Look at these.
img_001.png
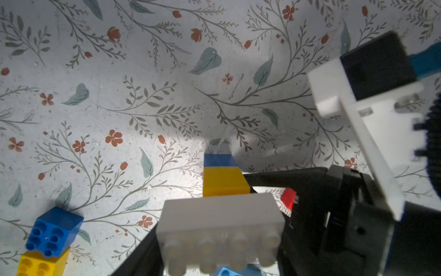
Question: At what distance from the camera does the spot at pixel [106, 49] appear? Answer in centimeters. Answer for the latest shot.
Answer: Around 14.7 centimetres.

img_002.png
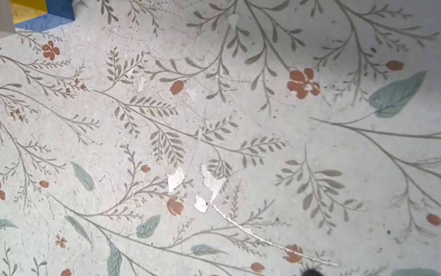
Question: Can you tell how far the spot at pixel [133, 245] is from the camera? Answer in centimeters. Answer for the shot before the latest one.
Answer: Approximately 18.4 centimetres.

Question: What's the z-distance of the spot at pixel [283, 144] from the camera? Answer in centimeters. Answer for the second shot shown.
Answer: Close to 23.4 centimetres.

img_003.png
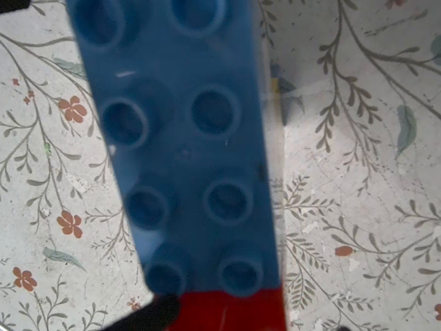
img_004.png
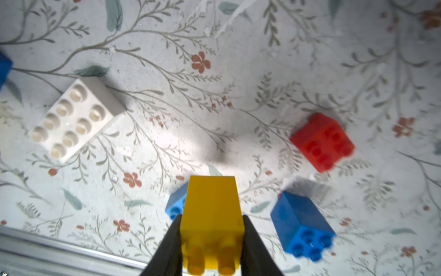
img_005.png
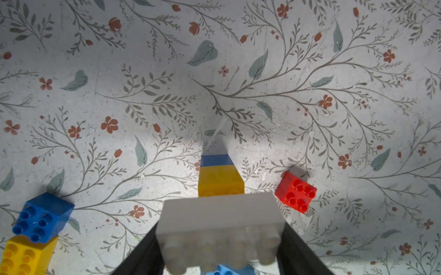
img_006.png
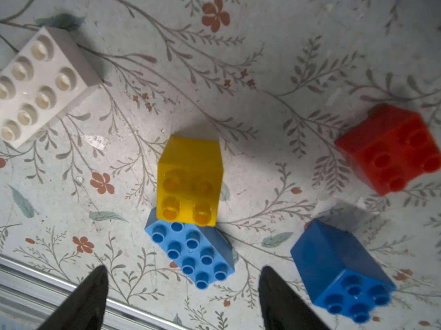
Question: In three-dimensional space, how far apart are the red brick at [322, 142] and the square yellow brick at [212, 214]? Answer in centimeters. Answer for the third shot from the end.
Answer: It's about 9.9 centimetres.

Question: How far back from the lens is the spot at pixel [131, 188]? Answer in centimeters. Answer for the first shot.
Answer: 17.2 centimetres.

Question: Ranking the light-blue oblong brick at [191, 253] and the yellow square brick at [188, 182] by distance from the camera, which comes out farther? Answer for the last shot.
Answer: The light-blue oblong brick is the farther one.

